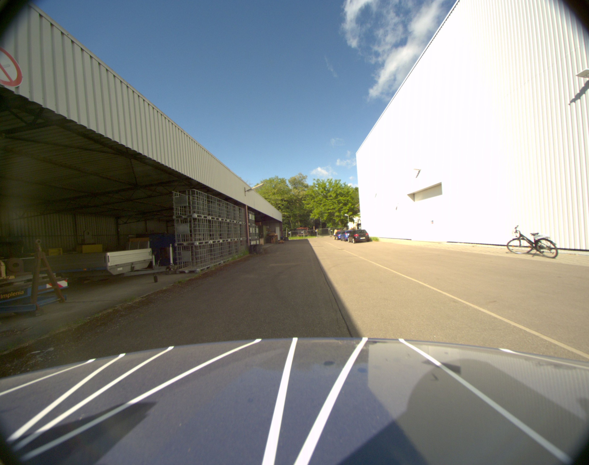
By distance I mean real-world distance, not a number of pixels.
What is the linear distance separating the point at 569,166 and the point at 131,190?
20.9 m

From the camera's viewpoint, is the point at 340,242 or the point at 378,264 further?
the point at 340,242

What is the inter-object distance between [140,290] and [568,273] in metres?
12.6

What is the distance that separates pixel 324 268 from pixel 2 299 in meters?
8.62

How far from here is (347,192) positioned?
171ft

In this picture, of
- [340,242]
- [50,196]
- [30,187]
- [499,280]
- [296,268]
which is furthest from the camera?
[340,242]

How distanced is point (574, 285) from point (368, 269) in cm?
526

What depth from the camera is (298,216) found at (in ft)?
207

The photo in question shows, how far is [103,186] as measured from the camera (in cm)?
1200

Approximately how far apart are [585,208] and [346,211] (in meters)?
42.6

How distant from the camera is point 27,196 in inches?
462

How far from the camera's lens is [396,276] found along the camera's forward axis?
23.7ft

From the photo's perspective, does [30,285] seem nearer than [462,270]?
Yes

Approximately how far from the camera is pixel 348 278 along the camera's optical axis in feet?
23.8

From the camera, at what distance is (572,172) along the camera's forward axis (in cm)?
752

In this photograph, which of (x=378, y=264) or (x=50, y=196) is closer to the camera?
(x=378, y=264)

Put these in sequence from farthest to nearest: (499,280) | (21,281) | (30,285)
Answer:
(499,280) → (21,281) → (30,285)

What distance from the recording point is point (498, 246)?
10.7 meters

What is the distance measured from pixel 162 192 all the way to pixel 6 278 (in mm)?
12065

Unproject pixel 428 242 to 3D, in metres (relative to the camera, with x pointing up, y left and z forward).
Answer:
(-0.64, -11.14, 17.33)

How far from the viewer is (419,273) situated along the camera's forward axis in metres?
7.45

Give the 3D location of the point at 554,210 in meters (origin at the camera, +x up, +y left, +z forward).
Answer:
(0.96, -10.19, 8.14)

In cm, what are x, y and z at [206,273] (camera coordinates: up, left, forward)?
(-168, 385, 894)
